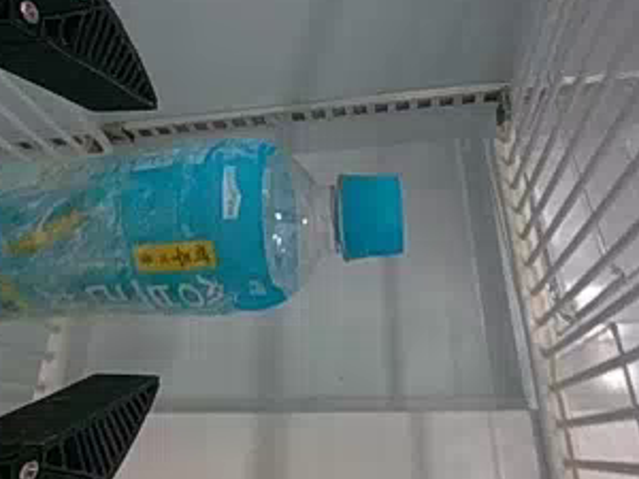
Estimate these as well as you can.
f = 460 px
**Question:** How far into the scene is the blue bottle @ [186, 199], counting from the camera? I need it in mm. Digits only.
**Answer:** 150

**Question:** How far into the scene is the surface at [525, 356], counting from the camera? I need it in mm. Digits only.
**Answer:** 264

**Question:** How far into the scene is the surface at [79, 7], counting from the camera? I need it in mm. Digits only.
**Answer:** 128

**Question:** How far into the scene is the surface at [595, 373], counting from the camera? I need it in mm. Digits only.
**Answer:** 178

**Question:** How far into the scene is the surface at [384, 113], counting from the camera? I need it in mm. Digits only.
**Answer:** 308

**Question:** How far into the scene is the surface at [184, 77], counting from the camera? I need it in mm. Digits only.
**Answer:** 287

